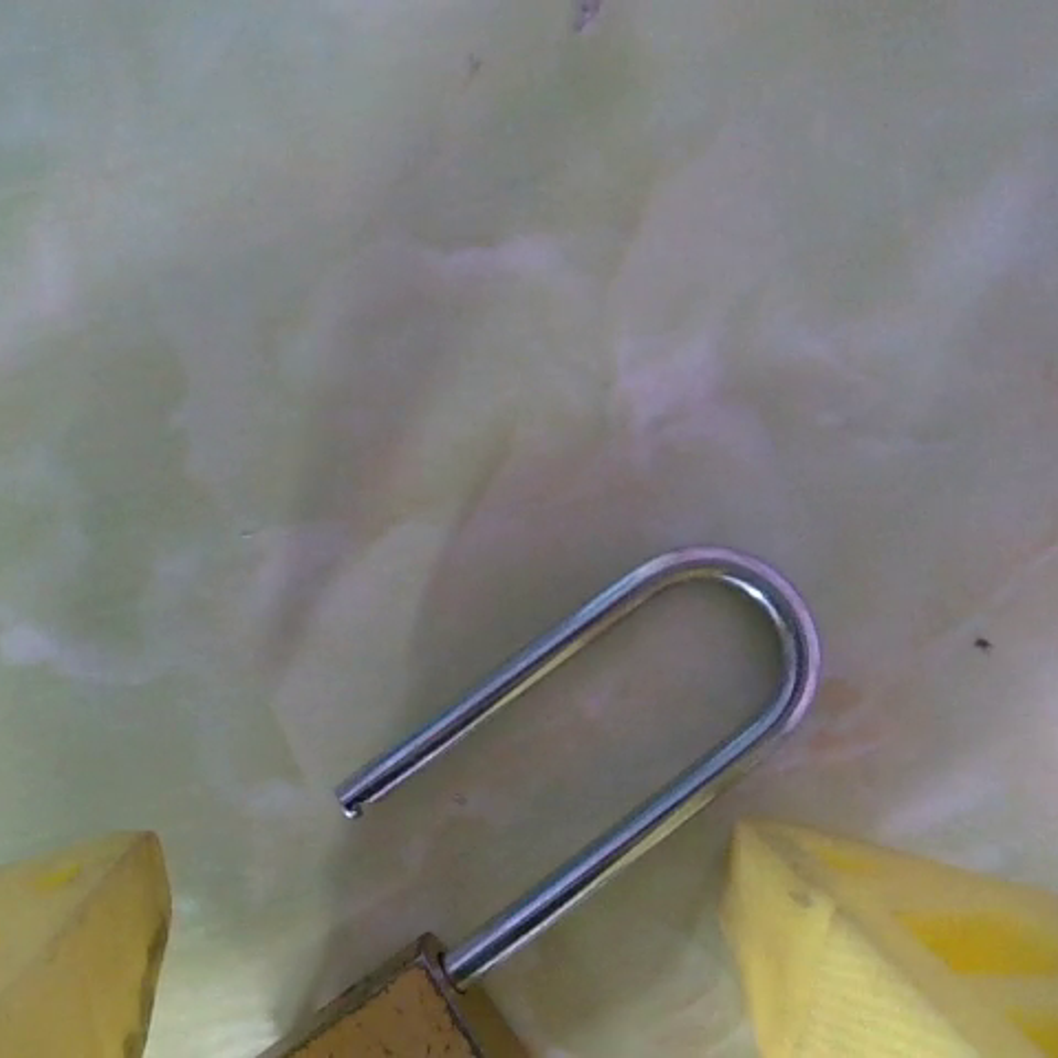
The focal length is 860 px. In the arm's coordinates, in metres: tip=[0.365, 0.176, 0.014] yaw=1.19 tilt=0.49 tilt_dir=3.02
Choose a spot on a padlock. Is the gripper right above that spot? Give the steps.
Padlock: pixel (419, 1003)
Where the gripper would land: (450, 854)
Gap right in the picture ≈ -0.002 m
Gap up in the picture ≈ -0.013 m
Picture right, in the arm's axes = (cos(yaw), sin(yaw)) = (cos(1.19), sin(1.19)) = (0.372, 0.928)
Picture up, in the arm's axes = (-sin(yaw), cos(yaw)) = (-0.928, 0.372)
Move = gap right · picture right + gap up · picture up = -0.002 · (0.372, 0.928) + (-0.013) · (-0.928, 0.372) = (0.011, -0.007) m
New position = tip + move = (0.365, 0.176) + (0.011, -0.007) = (0.376, 0.169) m
Distance to move = √(0.011² + (-0.007)²) = 0.013 m
Lined up (within 0.02 m)? 0.013 < 0.02, so yes
